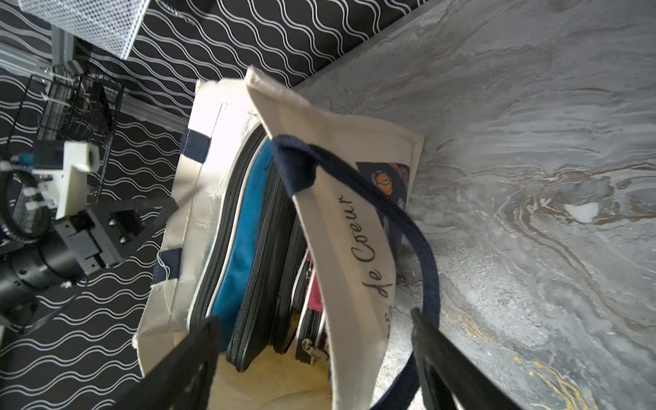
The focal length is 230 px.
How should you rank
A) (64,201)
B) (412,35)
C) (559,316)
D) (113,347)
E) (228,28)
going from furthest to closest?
(113,347) → (228,28) → (412,35) → (64,201) → (559,316)

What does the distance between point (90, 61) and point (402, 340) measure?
86.2 cm

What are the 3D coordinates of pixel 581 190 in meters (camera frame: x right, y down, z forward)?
(0.251, -0.011, 0.220)

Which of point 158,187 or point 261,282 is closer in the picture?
point 261,282

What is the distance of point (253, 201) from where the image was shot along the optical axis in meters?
0.23

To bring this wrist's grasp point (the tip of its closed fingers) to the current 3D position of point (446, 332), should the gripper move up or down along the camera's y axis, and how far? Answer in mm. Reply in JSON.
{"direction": "down", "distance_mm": 94}

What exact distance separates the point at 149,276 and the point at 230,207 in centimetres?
62.8

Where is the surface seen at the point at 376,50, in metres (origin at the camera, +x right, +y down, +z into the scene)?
(0.101, -0.256, 0.414)

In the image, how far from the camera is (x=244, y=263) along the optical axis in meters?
0.23

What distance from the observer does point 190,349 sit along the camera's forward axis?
70mm

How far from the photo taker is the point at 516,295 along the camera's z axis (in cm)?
23.8

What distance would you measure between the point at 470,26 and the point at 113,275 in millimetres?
904

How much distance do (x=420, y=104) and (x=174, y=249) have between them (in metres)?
0.42

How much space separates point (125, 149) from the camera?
0.67 meters

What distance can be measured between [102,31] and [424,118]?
0.46 metres

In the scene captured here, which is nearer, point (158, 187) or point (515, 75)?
point (515, 75)

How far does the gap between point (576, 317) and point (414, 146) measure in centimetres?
22.6

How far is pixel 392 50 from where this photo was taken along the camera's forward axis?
0.39m

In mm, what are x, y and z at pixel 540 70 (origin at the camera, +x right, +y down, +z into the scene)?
(246, -137, 256)

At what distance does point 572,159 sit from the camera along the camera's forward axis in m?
0.23

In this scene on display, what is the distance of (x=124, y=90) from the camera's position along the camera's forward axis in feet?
2.11

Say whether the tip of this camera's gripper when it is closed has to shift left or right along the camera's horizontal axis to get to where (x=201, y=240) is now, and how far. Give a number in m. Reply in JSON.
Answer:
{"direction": "left", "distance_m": 0.178}

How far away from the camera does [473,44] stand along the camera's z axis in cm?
30.8

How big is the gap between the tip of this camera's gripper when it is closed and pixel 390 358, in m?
0.28

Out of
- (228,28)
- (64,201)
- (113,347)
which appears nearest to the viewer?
(64,201)

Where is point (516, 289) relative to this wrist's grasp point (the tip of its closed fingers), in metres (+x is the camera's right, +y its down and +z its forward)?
(0.204, 0.035, 0.144)

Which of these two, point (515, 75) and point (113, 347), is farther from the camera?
point (113, 347)
